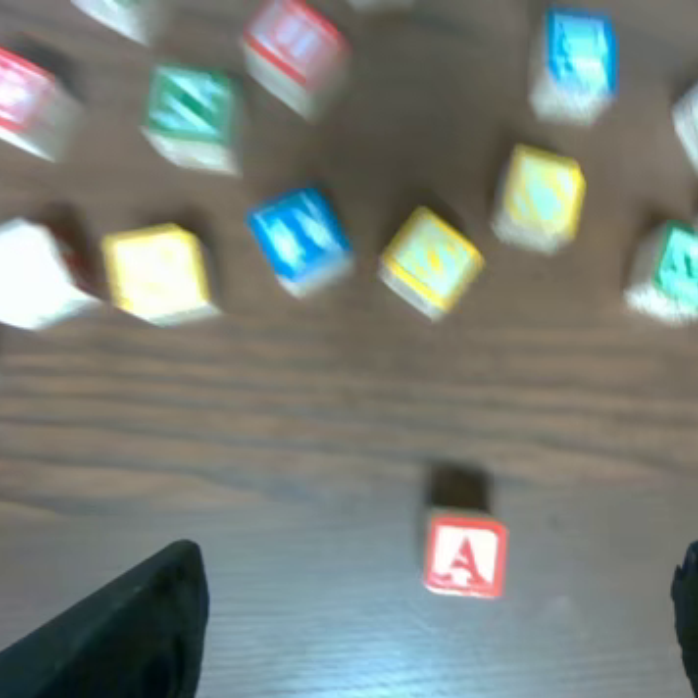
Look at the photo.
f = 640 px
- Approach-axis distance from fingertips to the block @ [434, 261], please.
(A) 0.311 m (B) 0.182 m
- B
